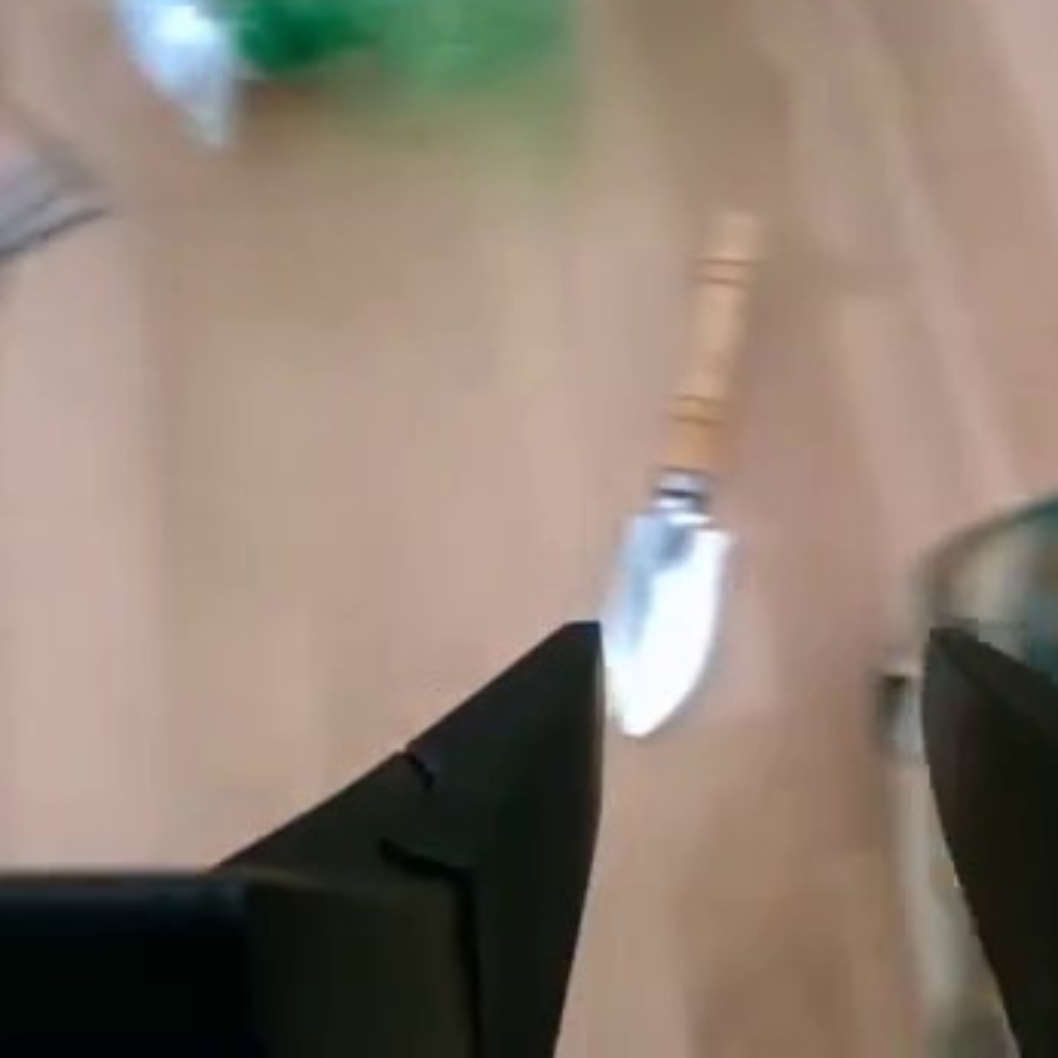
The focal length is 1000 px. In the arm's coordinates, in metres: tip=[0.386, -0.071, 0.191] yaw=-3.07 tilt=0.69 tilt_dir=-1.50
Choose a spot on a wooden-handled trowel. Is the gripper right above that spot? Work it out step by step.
Wooden-handled trowel: pixel (662, 613)
Where the gripper would land: (711, 783)
Offset right in the image ≈ -0.015 m
Offset up in the image ≈ 0.051 m
Image right, in the arm's axes = (cos(yaw), sin(yaw)) = (cos(-3.07), sin(-3.07)) = (-0.997, -0.072)
Image up, in the arm's axes = (-sin(yaw), cos(yaw)) = (0.072, -0.997)
Move = offset right × image right + offset up × image up = -0.015 × (-0.997, -0.072) + 0.051 × (0.072, -0.997) = (0.019, -0.050) m
Goal = tip + move = (0.386, -0.071) + (0.019, -0.050) = (0.405, -0.121) m
Length of the move = √(0.019² + (-0.050)²) = 0.053 m
Lined up (within 0.02 m)? 0.053 ≥ 0.02, so no
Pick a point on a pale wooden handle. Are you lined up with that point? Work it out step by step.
Pale wooden handle: pixel (729, 261)
Where the gripper would land: (711, 783)
Offset right in the image ≈ 0.008 m
Offset up in the image ≈ 0.178 m
Image right, in the arm's axes = (cos(yaw), sin(yaw)) = (cos(-3.07), sin(-3.07)) = (-0.997, -0.072)
Image up, in the arm's axes = (-sin(yaw), cos(yaw)) = (0.072, -0.997)
Move = offset right × image right + offset up × image up = 0.008 × (-0.997, -0.072) + 0.178 × (0.072, -0.997) = (0.005, -0.178) m
Goal = tip + move = (0.386, -0.071) + (0.005, -0.178) = (0.391, -0.249) m
Length of the move = √(0.005² + (-0.178)²) = 0.178 m
Lined up (within 0.02 m)? 0.178 ≥ 0.02, so no
